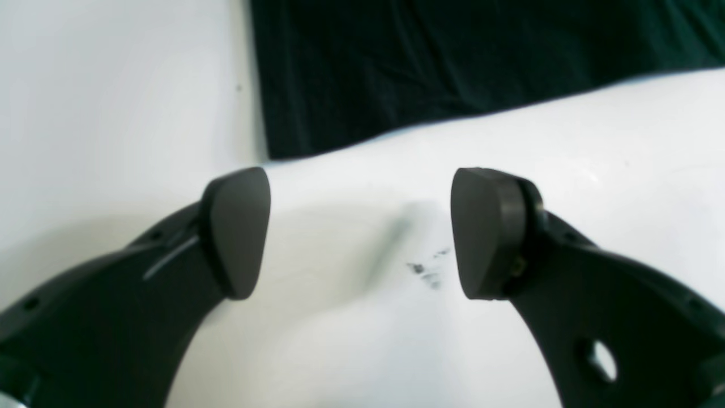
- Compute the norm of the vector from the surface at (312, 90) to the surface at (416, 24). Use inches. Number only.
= 2.4
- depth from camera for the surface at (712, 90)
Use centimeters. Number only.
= 13.0
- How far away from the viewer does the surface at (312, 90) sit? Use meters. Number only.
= 0.147
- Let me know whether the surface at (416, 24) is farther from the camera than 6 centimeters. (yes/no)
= Yes.
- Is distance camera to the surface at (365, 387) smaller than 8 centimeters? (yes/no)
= No.
